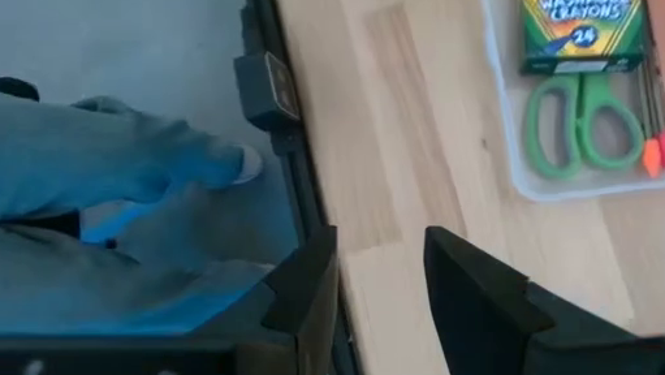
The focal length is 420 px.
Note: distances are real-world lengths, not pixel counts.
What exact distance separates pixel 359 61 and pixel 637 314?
0.270 metres

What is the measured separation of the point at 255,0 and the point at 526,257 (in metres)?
0.297

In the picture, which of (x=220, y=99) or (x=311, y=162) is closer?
(x=311, y=162)

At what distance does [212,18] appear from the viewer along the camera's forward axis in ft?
4.322

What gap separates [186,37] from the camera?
1.329 metres

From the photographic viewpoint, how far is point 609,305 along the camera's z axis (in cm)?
28.6

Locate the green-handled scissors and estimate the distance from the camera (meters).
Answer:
[581, 121], 0.286 meters

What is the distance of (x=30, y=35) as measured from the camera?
4.738 ft

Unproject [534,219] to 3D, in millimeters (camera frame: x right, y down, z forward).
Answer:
(146, 23, 299)

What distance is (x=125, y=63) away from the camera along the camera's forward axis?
136.3cm

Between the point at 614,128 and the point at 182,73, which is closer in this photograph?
the point at 614,128

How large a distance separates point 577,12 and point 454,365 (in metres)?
0.269

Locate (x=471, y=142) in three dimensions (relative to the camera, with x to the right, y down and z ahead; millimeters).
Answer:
(105, -34, 312)

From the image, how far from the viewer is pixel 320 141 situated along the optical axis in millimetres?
336

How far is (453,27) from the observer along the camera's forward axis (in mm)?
320

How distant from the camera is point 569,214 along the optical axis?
0.967 feet

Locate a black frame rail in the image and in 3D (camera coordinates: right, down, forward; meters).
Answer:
[275,107], at (-0.038, -0.054, 0.284)

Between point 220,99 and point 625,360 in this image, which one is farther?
point 220,99

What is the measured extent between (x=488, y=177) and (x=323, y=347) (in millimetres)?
261
